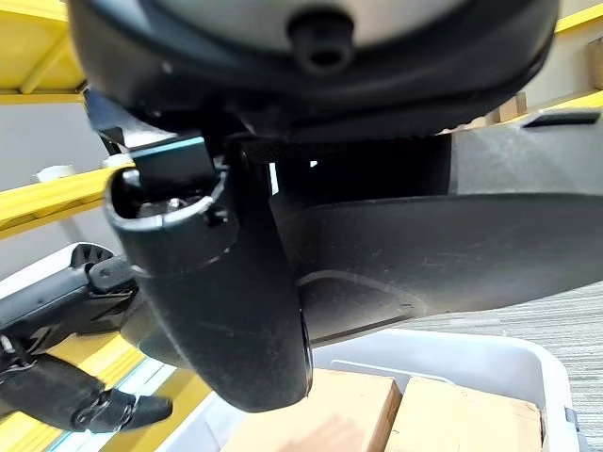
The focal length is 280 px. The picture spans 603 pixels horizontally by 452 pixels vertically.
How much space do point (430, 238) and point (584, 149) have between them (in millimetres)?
49

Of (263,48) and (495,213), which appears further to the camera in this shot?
(495,213)

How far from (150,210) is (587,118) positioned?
0.424 feet

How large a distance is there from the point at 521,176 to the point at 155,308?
0.108 metres

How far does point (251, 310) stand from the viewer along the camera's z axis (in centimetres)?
8.4

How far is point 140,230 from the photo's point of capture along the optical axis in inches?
2.56

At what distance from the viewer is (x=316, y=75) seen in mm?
55

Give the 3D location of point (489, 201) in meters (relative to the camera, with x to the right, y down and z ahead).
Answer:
(0.052, -0.009, 0.078)

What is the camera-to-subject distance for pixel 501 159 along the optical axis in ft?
0.269

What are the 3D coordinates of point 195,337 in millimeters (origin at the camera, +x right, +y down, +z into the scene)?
(-32, 32, 86)

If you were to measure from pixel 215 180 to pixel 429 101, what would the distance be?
5.0 centimetres

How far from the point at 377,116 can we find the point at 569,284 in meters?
0.094

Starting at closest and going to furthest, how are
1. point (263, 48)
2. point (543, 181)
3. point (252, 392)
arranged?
point (263, 48), point (543, 181), point (252, 392)

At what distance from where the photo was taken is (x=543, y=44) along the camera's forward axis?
56mm

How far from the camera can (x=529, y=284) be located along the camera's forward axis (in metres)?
0.097

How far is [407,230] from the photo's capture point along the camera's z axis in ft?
0.281

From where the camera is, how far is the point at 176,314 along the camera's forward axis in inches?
3.17

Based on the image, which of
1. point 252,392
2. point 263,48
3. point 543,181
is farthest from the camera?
point 252,392

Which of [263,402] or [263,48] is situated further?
[263,402]

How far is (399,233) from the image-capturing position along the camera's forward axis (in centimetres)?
8.7

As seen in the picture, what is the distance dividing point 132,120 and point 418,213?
7.8 centimetres

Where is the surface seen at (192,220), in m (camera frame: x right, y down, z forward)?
(-0.025, -0.003, 0.065)
